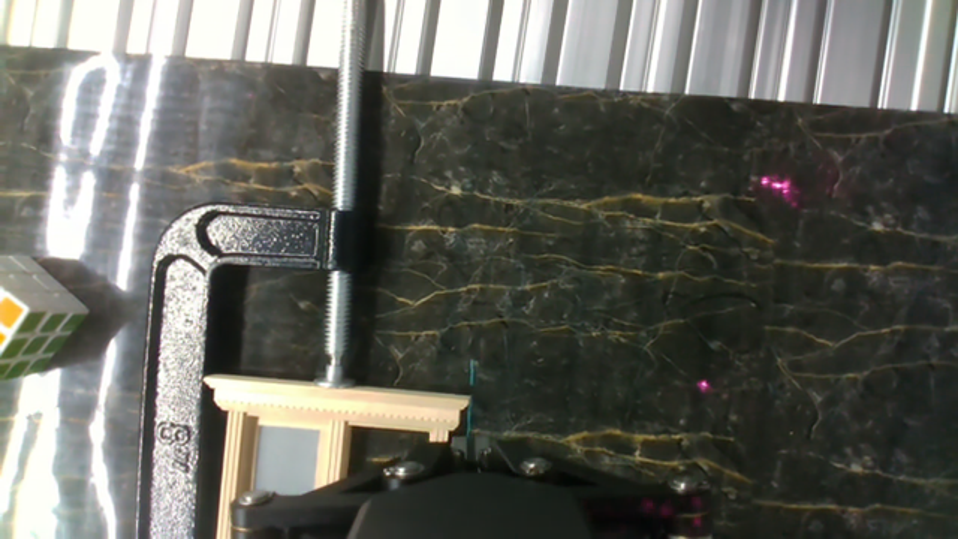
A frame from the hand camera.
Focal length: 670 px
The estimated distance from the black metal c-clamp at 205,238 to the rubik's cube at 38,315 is 0.101 m.
